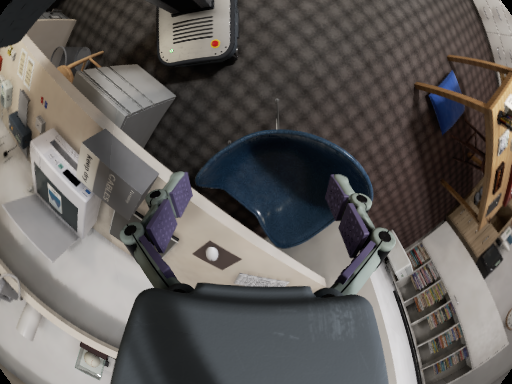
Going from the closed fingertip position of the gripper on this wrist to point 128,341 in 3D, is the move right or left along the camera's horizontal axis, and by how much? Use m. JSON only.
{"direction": "left", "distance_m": 0.037}

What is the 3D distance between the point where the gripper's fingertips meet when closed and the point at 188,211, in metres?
0.574

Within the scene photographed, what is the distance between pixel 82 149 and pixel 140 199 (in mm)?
250

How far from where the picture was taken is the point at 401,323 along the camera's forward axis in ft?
3.203

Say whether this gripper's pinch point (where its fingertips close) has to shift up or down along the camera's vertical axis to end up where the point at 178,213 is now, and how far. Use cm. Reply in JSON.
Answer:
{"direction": "down", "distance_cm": 2.1}

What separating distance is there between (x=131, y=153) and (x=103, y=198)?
18.2 centimetres

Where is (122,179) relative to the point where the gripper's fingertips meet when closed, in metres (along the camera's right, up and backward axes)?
(-0.377, 0.029, -0.294)

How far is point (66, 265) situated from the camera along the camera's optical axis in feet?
1.766

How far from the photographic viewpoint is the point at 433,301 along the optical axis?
1.208 metres

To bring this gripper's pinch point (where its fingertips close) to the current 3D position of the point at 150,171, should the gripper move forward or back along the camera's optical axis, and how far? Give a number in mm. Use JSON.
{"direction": "forward", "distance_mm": 393}

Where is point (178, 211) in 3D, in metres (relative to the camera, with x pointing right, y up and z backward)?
(-0.053, -0.013, -0.121)

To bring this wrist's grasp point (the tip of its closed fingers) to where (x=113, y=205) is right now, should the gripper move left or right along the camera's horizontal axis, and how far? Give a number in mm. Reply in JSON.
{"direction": "left", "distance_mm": 473}

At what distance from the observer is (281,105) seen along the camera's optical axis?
1084 millimetres

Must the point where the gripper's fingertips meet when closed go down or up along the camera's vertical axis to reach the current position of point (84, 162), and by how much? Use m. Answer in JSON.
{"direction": "up", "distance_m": 0.085}

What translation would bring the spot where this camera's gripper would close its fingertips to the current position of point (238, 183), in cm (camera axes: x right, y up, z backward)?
(-9.1, 3.7, -80.4)

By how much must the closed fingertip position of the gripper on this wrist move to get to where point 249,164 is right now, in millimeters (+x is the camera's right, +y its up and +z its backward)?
(-33, 125, -743)

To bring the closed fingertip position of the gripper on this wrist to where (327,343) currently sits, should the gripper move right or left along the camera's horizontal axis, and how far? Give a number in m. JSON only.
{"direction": "right", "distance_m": 0.016}

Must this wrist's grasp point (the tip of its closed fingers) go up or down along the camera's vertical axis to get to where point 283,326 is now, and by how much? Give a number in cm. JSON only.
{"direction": "down", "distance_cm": 4.0}

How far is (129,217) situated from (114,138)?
267 millimetres

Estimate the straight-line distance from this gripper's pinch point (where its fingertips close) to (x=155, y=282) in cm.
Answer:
9.7
